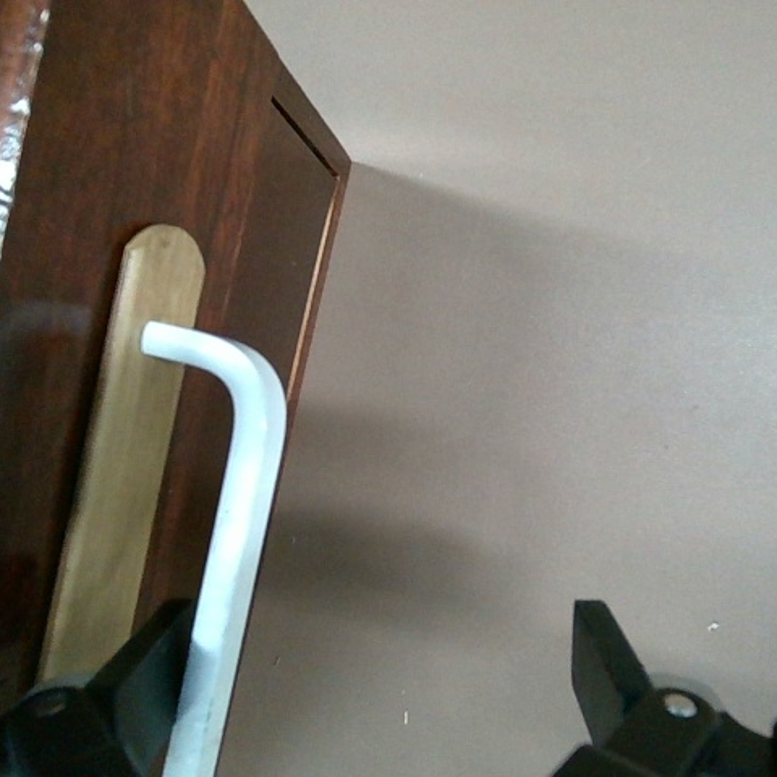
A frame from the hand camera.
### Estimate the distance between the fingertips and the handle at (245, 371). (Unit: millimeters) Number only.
80

